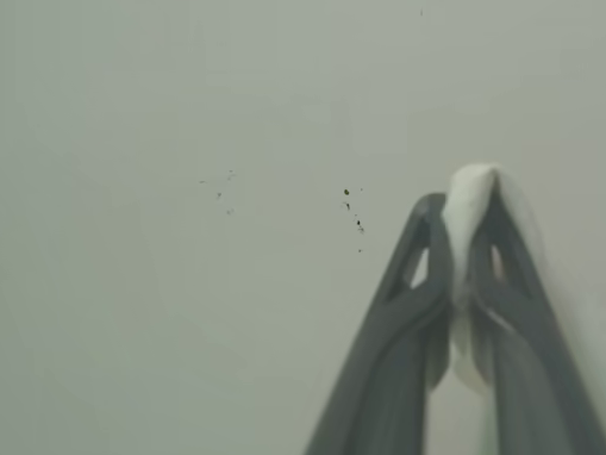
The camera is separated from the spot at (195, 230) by 47.0 centimetres.
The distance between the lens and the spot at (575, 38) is 43.7 centimetres.
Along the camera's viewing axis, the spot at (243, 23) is 49.3 centimetres out.
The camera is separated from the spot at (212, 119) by 47.9 centimetres.
